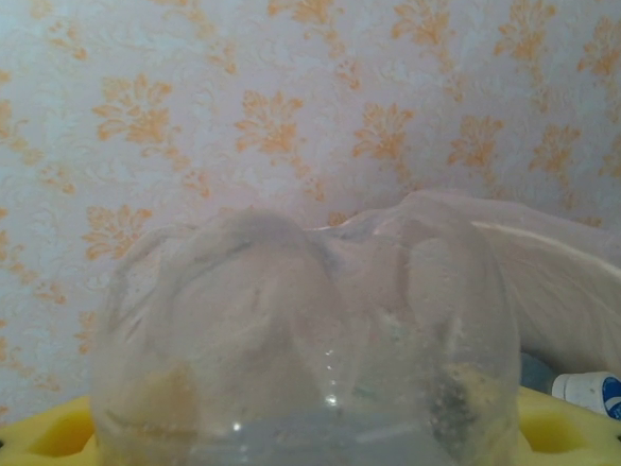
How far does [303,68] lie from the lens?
0.995 ft

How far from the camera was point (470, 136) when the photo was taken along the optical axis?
369 mm

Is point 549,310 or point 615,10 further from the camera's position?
point 615,10

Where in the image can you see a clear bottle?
[300, 351]

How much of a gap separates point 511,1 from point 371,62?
12.4 cm

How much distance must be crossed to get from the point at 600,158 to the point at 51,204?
0.502 meters

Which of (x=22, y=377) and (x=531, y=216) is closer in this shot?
(x=531, y=216)

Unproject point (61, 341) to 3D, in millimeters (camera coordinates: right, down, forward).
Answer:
(-207, 90, 346)

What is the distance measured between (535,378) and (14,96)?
34.5cm

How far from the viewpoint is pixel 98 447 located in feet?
0.210

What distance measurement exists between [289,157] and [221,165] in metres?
0.053

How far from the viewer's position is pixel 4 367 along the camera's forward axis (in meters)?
0.342

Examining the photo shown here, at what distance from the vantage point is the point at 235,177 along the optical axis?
0.326m

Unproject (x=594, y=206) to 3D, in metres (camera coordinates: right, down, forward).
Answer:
(0.313, -0.029, 0.451)

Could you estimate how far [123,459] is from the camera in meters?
0.059

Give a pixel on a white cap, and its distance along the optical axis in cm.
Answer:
(598,394), 18.0 cm

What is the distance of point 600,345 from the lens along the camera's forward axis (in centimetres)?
17.7

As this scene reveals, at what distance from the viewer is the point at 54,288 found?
32.4cm

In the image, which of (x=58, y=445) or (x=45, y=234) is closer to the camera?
(x=58, y=445)
